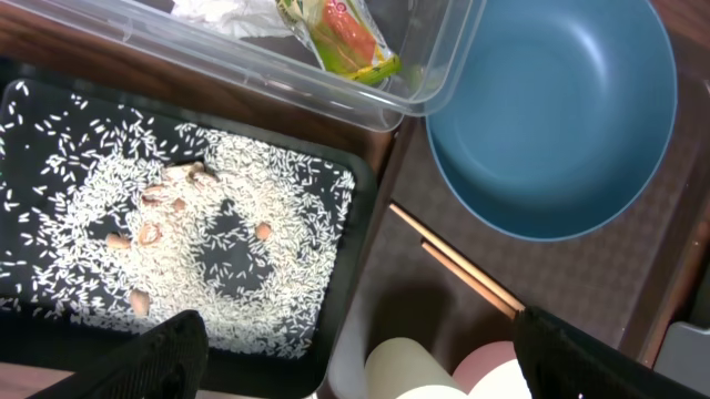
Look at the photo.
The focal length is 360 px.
[request] In 3D, how far are the fingertips from the dark-blue bowl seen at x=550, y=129?
A: 244.2 cm
B: 120.0 cm
C: 29.0 cm
D: 59.0 cm
[reply] C
[request] fingertips to the shallow black tray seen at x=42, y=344 under 60 cm?
A: No
B: Yes
[reply] B
